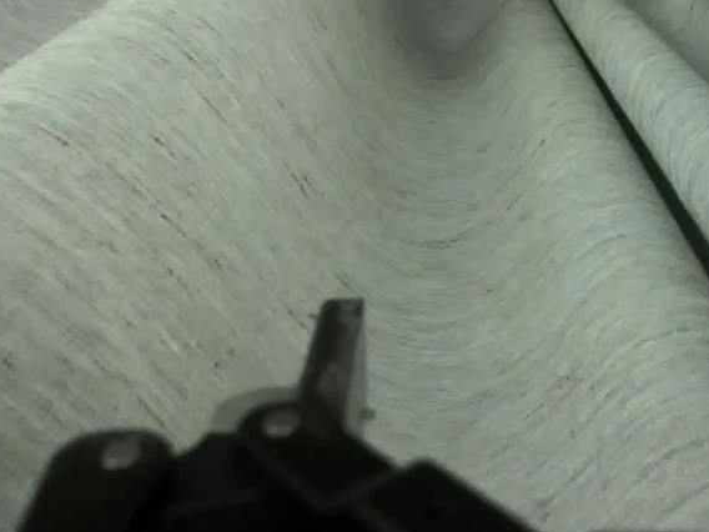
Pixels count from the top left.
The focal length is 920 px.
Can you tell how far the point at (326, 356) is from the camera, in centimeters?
13.6 cm

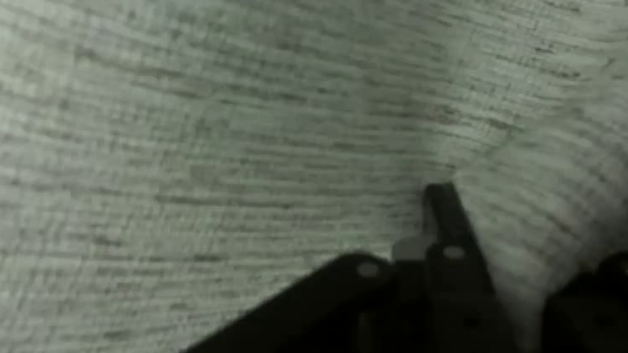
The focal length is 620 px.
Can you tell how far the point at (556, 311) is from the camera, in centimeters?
10.0 cm

